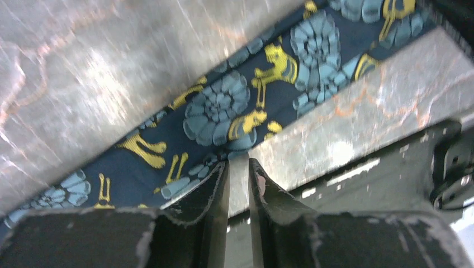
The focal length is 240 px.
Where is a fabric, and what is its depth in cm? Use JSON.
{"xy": [328, 44], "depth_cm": 13.4}
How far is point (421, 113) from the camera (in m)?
0.180
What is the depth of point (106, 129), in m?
0.127
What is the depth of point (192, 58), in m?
0.125
